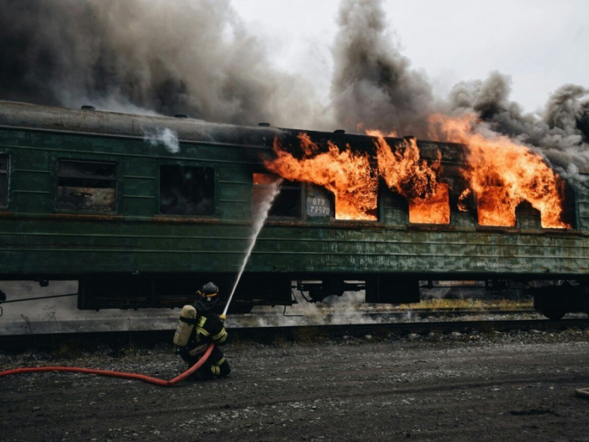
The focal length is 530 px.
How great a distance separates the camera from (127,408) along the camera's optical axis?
4881mm

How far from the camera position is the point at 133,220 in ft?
27.6

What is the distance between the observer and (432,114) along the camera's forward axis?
12504 millimetres

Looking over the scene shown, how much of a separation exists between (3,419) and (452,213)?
26.6ft

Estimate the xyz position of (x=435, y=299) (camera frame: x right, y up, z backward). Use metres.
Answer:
(4.83, -2.71, -18.19)

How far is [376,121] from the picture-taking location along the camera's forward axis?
45.9ft

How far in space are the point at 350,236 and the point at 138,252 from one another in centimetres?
366

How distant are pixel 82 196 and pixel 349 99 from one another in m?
8.75

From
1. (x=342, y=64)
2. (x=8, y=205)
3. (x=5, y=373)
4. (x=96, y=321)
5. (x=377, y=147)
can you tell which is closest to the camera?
(x=5, y=373)

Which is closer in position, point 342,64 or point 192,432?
point 192,432

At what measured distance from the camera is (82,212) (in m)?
8.22

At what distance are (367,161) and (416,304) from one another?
8.52m

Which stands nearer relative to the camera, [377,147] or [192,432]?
[192,432]

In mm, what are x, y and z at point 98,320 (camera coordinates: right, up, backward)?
(-4706, -2381, -12752)

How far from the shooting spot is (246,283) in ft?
30.7

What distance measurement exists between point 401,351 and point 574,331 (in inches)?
165

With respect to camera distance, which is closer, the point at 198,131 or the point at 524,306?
the point at 198,131

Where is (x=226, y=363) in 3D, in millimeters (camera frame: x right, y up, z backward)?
(-811, -1690, -6284)

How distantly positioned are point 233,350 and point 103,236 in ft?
8.84

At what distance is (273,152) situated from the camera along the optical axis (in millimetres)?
9322

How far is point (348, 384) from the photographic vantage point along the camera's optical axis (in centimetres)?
584

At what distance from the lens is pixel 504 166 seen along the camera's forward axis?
10.7 metres

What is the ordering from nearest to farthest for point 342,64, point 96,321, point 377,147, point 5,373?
point 5,373 < point 377,147 < point 96,321 < point 342,64
